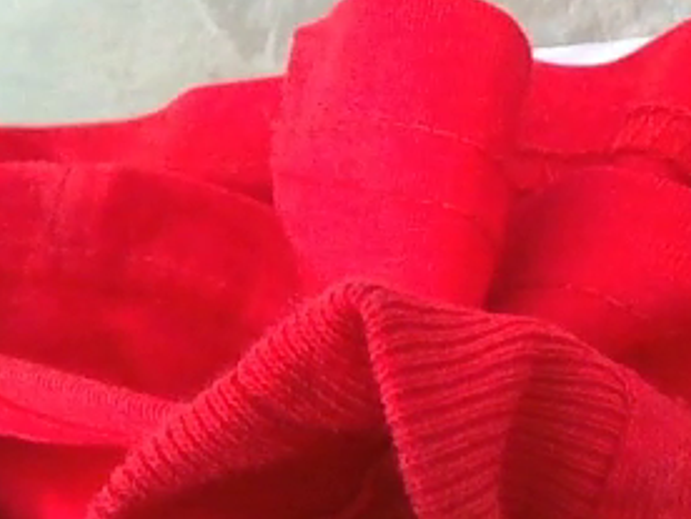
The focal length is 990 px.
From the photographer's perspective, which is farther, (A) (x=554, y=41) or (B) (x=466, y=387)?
(A) (x=554, y=41)

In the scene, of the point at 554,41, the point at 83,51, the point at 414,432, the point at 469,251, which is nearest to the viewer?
the point at 414,432

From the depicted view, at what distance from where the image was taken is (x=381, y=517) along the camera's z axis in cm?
6.4

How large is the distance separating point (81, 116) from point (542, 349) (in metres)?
0.241

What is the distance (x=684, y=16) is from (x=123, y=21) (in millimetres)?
167

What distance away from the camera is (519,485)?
61 mm

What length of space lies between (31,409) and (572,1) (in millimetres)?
108

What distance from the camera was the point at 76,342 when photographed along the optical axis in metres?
0.173

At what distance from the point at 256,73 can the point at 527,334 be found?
0.585 feet

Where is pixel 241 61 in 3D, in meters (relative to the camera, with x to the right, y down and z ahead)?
(-0.023, -0.046, 0.233)

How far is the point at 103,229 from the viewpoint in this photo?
0.558 ft

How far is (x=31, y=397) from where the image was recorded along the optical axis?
145mm

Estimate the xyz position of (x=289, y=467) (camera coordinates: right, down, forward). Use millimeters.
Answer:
(-3, 13, 62)

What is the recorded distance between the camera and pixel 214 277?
166 millimetres

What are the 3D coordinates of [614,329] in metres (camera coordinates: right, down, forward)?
(0.023, 0.006, 0.081)

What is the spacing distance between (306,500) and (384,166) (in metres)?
0.037

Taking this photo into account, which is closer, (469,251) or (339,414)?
(339,414)

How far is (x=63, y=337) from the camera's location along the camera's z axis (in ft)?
0.570

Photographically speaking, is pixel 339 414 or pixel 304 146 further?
pixel 304 146

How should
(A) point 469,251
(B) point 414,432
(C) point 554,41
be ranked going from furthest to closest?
(C) point 554,41 > (A) point 469,251 > (B) point 414,432

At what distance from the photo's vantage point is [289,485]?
6.2cm

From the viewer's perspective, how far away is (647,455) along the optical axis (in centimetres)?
6.2
